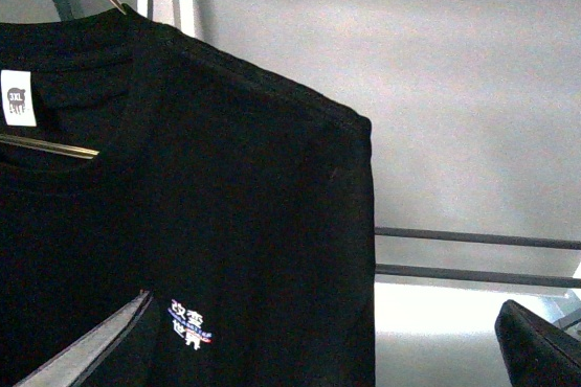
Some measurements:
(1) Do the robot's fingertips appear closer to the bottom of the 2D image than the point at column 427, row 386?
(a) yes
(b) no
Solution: (b) no
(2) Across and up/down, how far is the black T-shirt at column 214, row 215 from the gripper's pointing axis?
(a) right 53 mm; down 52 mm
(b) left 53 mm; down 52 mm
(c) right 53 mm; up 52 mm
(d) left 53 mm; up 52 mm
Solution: (b) left 53 mm; down 52 mm
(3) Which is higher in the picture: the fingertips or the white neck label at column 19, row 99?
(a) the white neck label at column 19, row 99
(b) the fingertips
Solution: (a) the white neck label at column 19, row 99
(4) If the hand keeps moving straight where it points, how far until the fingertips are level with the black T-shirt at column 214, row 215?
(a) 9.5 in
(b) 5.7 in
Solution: (b) 5.7 in
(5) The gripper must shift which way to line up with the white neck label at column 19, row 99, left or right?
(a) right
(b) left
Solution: (b) left
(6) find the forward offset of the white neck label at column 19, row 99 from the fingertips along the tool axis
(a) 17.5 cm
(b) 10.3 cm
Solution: (a) 17.5 cm
